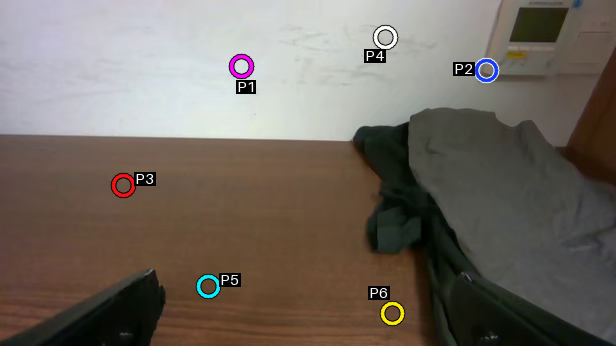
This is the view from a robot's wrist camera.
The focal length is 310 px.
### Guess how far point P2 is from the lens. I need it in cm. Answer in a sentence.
The depth at point P2 is 55.6 cm.

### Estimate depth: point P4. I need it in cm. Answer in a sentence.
Relative to the camera, point P4 sits at a depth of 53.6 cm.

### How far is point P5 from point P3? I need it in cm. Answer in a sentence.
Point P3 lies at a distance from point P5 of about 26.2 cm.

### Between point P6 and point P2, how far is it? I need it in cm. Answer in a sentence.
The Euclidean distance from point P2 to point P6 measures 48.0 cm.

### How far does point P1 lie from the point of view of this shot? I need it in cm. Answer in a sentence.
The range from the camera to point P1 is 56.1 cm.

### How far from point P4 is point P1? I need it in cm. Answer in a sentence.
The 3D distance between point P1 and point P4 comes to 25.9 cm.

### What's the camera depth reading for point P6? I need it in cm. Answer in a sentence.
From where the picture was taken, point P6 is about 28.6 cm away.

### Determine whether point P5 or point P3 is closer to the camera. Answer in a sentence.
Between point P5 and point P3, the one closer to the camera is point P5.

